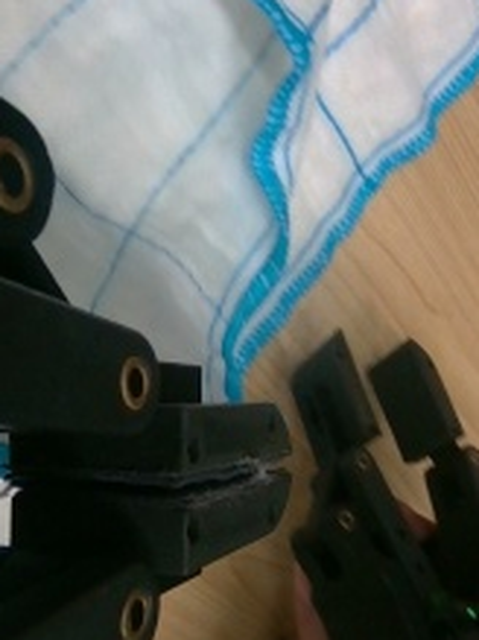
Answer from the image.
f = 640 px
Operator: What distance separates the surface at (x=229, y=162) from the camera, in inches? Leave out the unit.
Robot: 7.8
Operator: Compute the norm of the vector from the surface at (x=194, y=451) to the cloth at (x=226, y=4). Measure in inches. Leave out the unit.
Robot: 6.0
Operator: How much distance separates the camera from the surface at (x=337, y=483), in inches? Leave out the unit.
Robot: 7.1
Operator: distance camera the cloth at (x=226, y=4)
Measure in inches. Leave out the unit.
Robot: 7.5
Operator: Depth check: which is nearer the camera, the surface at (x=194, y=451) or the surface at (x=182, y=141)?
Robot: surface at (x=194, y=451)
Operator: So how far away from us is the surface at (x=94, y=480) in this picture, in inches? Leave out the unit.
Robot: 3.2
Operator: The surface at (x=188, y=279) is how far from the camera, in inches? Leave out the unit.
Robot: 7.7
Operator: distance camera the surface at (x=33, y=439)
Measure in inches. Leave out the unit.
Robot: 3.2
